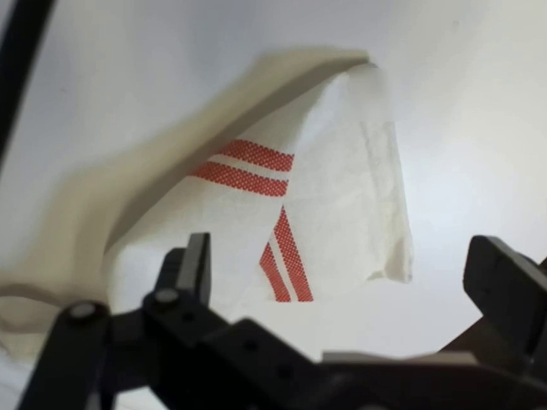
<question>Find the distance between the towel at column 331, row 186 and the camera. Use inches. Number only.</question>
<answer>10.6</answer>
<question>Quick one: depth of the spot at pixel column 315, row 259 (inches)? Number only.</question>
<answer>11.7</answer>
<question>What's the camera's distance to the spot at pixel column 337, row 83 (inches)? Number only.</question>
<answer>9.3</answer>
<question>How far does the spot at pixel column 442, row 65 lie from the point of view of this shot (inches)? Number only.</question>
<answer>9.5</answer>
<question>Range to the spot at pixel column 418, row 303 (inches)? Number only.</question>
<answer>13.3</answer>
